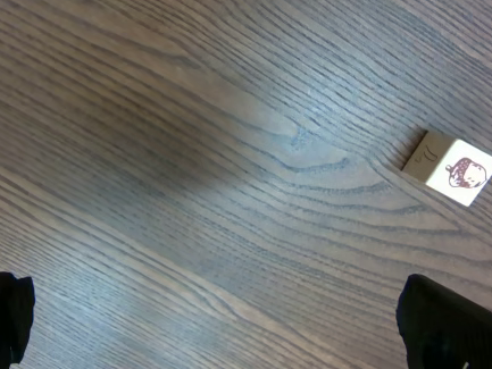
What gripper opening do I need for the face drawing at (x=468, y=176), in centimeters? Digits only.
2.0
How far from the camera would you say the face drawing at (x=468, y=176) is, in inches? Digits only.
8.1
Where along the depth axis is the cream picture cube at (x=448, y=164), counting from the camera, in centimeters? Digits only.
20.6
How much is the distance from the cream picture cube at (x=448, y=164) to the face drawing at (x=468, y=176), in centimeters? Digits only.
1.4
